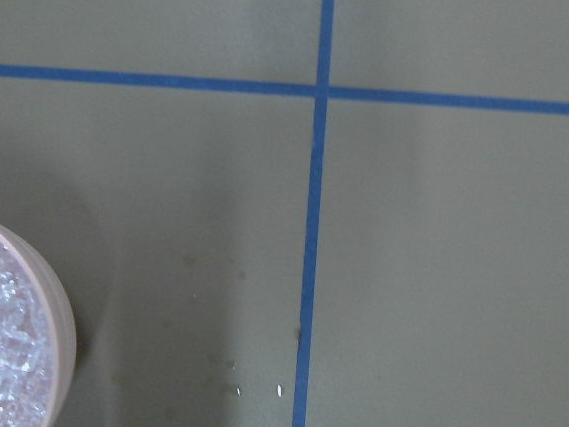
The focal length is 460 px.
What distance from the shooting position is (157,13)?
376mm

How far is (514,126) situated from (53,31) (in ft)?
1.246

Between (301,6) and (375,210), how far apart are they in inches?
6.90

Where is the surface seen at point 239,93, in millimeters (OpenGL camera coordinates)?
(-36, 97, -373)

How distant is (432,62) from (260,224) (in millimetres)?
190

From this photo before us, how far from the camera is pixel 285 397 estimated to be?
0.362 meters

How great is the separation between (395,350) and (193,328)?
0.527 feet

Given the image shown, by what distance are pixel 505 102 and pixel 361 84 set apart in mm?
116

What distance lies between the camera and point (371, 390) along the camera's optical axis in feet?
1.191

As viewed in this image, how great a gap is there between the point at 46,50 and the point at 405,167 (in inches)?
12.01

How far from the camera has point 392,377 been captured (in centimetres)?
36.4

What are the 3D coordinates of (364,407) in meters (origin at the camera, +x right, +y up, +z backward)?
(0.063, -0.153, -0.362)

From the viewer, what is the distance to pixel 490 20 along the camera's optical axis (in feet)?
1.236

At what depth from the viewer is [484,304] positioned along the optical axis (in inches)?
14.44

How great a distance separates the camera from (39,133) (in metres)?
0.371

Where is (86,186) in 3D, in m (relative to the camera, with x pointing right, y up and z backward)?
(-0.159, 0.022, -0.369)

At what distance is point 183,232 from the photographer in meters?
0.368

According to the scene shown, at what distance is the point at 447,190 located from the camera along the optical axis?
371 millimetres
